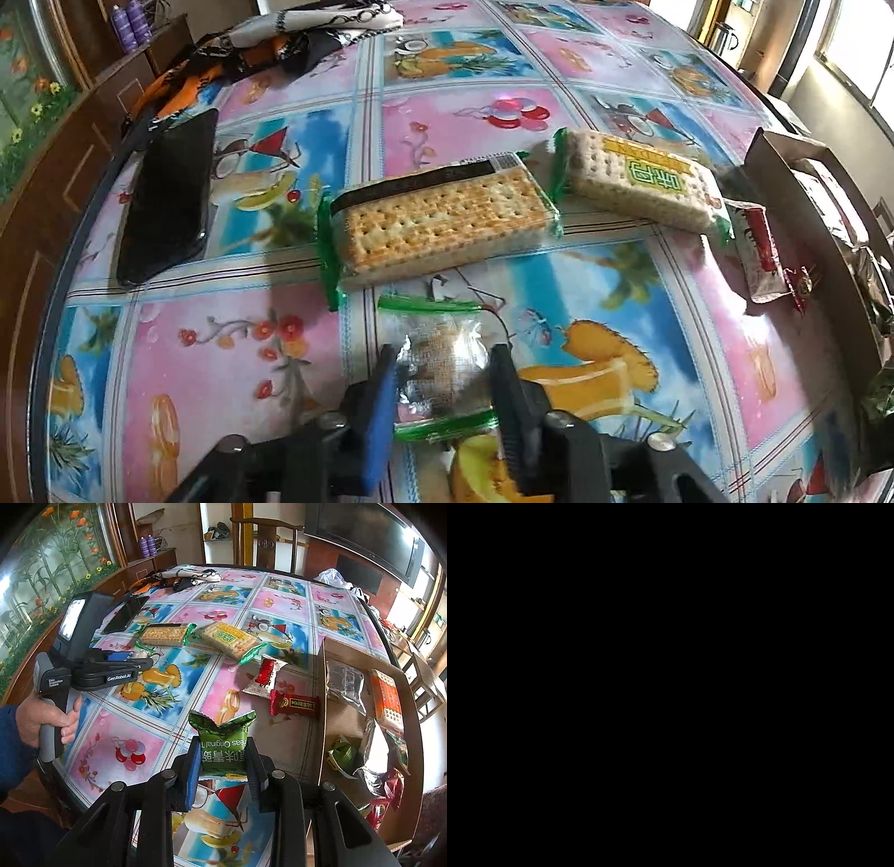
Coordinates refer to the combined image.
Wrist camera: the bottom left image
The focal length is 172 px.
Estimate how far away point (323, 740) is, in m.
0.145
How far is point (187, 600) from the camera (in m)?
0.379
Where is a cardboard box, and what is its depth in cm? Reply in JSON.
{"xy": [324, 699], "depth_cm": 17.2}
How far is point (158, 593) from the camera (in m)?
0.427
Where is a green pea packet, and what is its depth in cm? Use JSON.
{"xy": [224, 741], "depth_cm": 10.8}
